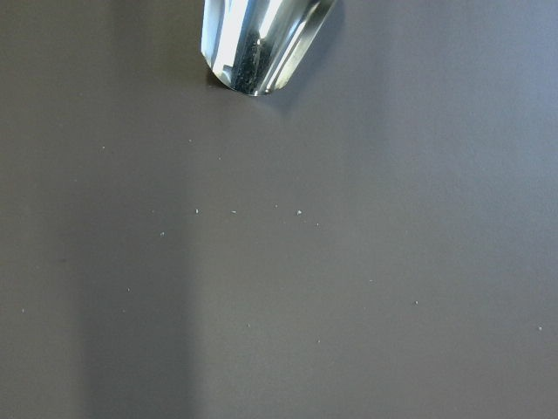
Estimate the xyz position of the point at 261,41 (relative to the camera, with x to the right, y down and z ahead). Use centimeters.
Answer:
(-1.4, -12.2, 29.5)

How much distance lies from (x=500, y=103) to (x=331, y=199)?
0.16m

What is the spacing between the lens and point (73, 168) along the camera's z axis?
0.31 m

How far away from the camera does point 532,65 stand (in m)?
0.33

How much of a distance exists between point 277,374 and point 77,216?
202mm

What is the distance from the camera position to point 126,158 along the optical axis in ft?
1.02

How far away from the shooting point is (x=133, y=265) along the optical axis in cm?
31.7

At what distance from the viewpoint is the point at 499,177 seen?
0.33m

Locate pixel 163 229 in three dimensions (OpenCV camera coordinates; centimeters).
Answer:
(-9.2, 1.6, 31.6)

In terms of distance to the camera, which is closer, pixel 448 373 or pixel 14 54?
pixel 14 54

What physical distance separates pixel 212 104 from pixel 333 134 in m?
0.10

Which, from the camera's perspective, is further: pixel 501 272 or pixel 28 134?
pixel 501 272

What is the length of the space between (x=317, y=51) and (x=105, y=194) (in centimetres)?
19.9

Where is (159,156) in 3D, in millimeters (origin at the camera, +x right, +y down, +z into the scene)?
(-93, -40, 314)

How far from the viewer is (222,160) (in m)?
0.32

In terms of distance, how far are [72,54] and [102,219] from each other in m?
0.13

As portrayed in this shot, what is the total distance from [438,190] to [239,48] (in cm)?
19.2

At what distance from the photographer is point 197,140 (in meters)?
0.32

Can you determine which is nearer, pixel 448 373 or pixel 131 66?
pixel 131 66

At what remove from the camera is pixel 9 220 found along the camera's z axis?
12.19 inches

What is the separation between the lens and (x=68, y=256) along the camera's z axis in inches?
12.34
